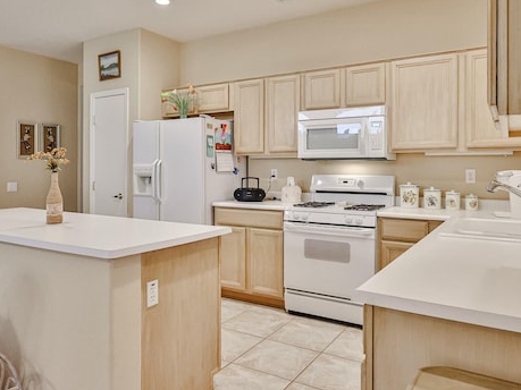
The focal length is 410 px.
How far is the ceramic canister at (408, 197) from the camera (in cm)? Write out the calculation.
Endpoints: (409, 184), (409, 208)
Physical span: about 20.2 cm
Apparent span = 208 - 184 = 24 px
Depth = focal length * physical span / apparent span = 410 * 20.2 / 24 = 345.1 cm
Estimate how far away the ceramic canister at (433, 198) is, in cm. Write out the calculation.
Endpoints: (432, 186), (432, 209)
Physical span: about 18.6 cm
Apparent span = 209 - 186 = 23 px
Depth = focal length * physical span / apparent span = 410 * 18.6 / 23 = 331.6 cm
